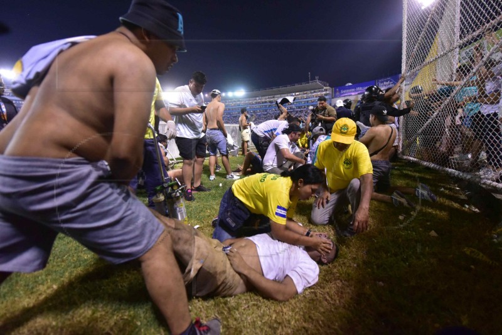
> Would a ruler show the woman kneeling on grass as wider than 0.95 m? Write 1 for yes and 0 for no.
0
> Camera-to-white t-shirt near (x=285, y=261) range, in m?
1.73 m
